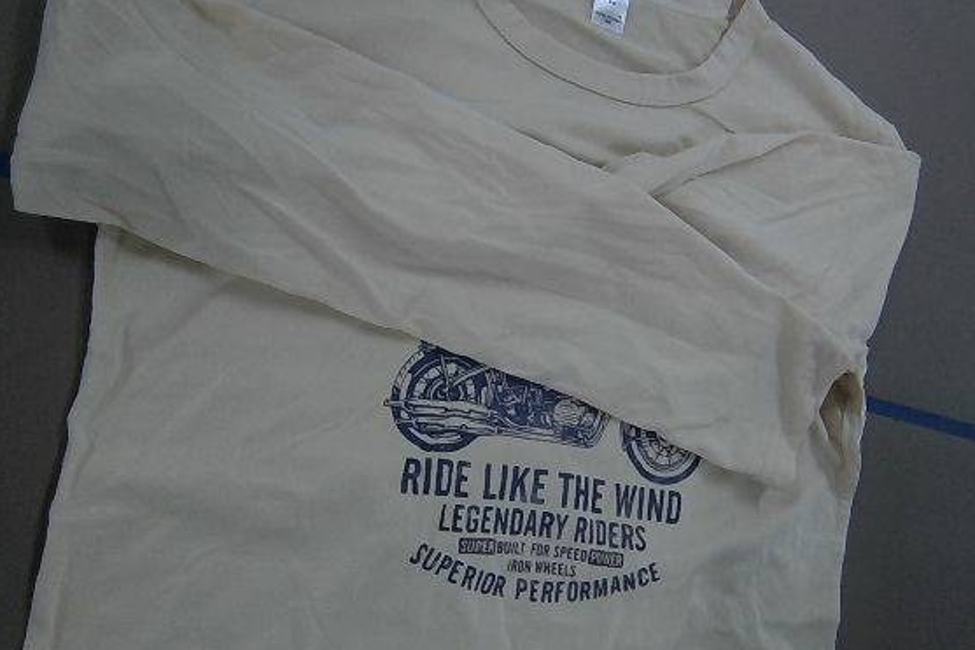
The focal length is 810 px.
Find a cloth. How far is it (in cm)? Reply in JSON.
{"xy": [468, 412], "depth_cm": 39.2}
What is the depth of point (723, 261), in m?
0.450
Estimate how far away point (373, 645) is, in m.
0.359
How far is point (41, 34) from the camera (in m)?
0.336
